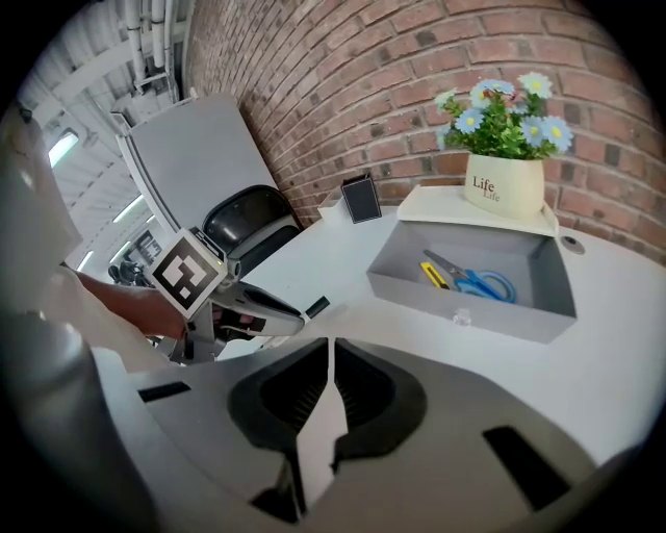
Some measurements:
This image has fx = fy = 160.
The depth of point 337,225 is 50.2 centimetres.
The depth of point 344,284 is 28.2 centimetres.
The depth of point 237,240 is 62.9 centimetres.
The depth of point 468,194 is 19.5 centimetres.
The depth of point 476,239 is 19.4 centimetres.
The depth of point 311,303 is 27.4 centimetres.
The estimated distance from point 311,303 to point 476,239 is 29.4 centimetres.
